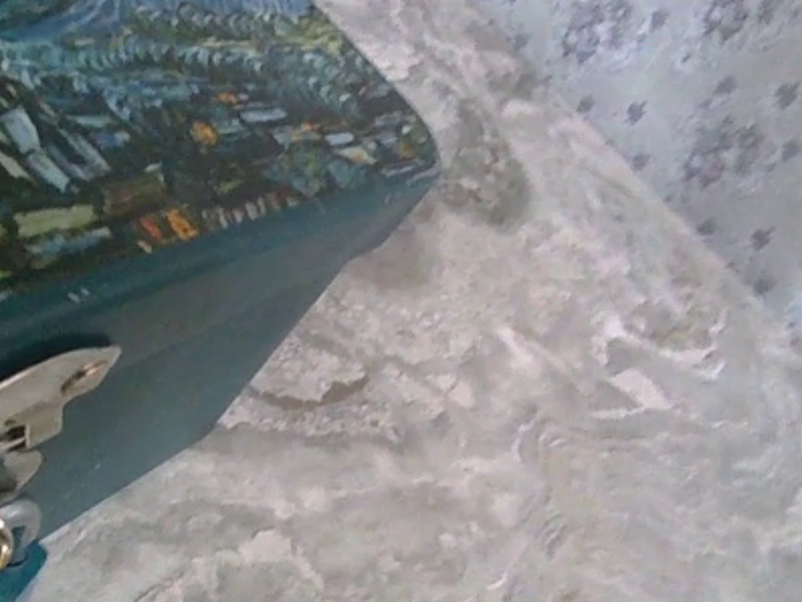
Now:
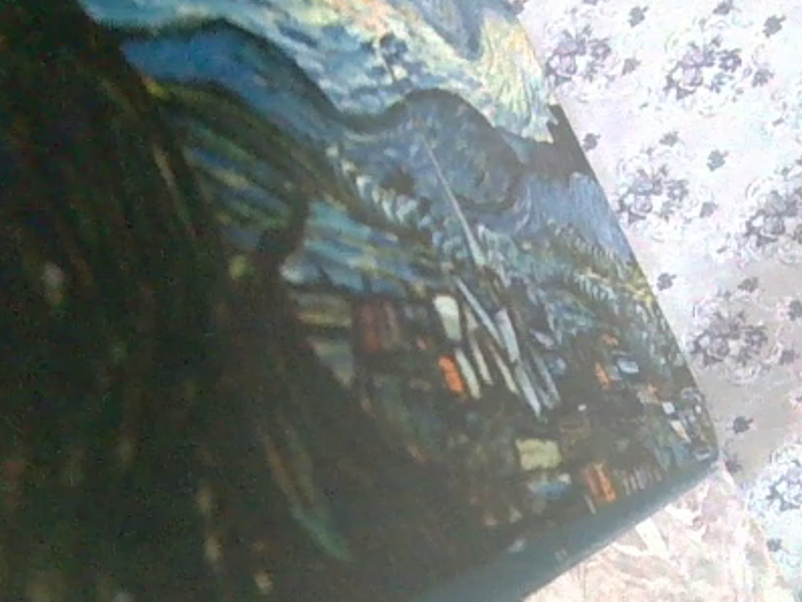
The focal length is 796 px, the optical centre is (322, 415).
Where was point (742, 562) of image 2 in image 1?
[781, 385]
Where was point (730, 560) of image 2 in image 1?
[763, 388]
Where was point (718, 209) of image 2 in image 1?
[669, 15]
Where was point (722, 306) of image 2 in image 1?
[703, 118]
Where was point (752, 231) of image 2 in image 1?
[712, 26]
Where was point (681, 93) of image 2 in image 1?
out of view
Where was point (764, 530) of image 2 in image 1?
out of view
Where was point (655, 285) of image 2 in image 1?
[626, 120]
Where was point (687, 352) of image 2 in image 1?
[681, 180]
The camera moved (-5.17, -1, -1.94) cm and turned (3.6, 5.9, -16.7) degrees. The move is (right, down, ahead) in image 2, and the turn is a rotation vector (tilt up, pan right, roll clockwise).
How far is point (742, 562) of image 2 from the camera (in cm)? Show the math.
In image 1: (781, 385)
Lens distortion: small
With the camera's turn undone = (781, 385) rotated by (-3.6, -5.9, 16.7) degrees = (663, 550)
Shift in x = 663 - 742 = -79 px
Pixels from centre = 663 - 322 = 341 px
Depth = (focal length * move right - pixels from centre * move ahead) / shift = (796 * (-5.17) - 341 * (-1.94)) / (-79) = (-4115.32 - (-661.54)) / (-79) = -3453.78 / (-79) = 43.7 cm
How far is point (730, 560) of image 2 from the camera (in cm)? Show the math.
In image 1: (763, 388)
Lens distortion: small
With the camera's turn undone = (763, 388) rotated by (-3.6, -5.9, 16.7) degrees = (647, 548)
Shift in x = 647 - 730 = -83 px
Pixels from centre = 647 - 322 = 325 px
Depth = (focal length * move right - pixels from centre * move ahead) / shift = (796 * (-5.17) - 325 * (-1.94)) / (-83) = (-4115.32 - (-630.5)) / (-83) = -3484.82 / (-83) = 42.0 cm
